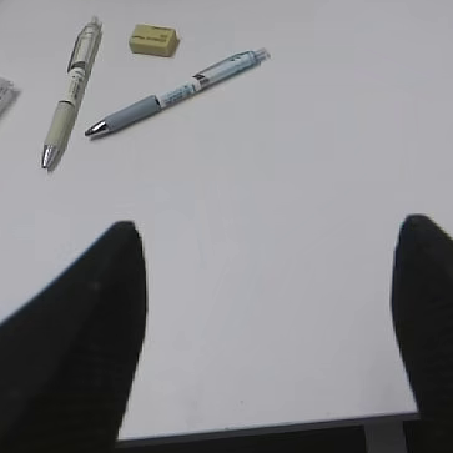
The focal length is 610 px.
Find: distance between gripper tips and the white pen located at (79, 70). A rough figure will do. Answer: Close to 37 centimeters.
In this image, is the yellow eraser block less than 60 centimeters from the tips of the fingers? True or false? Answer: True.
Which side would I find the pale blue pen located at (237, 64) on relative to my fingers, left or right? Answer: Left for the pale blue pen located at (237, 64).
Along the approach vector, what's the offset from the TCP to the pale blue pen located at (237, 64)? A rough figure will do. Answer: 33 centimeters forward.
